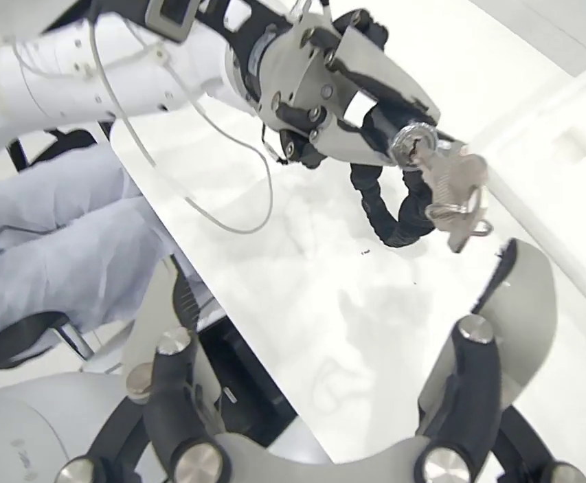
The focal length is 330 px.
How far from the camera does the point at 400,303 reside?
0.43 metres

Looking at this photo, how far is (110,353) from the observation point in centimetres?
81.8

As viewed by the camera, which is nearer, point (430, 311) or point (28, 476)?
point (28, 476)

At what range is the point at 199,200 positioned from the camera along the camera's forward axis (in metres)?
0.55

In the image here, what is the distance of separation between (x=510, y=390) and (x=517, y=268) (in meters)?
0.03

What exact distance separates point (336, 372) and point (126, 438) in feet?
1.26

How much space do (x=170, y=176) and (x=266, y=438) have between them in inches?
23.27

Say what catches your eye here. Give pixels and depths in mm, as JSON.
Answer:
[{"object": "keyhole", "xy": [413, 139], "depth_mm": 139}]

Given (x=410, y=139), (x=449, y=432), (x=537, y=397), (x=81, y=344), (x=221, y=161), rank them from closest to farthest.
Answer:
(x=449, y=432), (x=410, y=139), (x=537, y=397), (x=221, y=161), (x=81, y=344)

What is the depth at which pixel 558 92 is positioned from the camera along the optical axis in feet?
1.27

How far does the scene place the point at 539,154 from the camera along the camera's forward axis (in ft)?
1.24

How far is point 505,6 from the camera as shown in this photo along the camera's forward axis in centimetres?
112.2

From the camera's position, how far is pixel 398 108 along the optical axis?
0.15 meters

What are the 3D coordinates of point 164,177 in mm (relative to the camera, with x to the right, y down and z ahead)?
(-217, -106, 574)

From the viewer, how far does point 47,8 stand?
179.2cm

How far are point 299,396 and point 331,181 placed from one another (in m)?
0.31

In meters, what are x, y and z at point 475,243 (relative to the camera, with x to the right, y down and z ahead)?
(0.244, 0.003, 0.414)

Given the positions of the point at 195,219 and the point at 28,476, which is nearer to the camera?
the point at 28,476
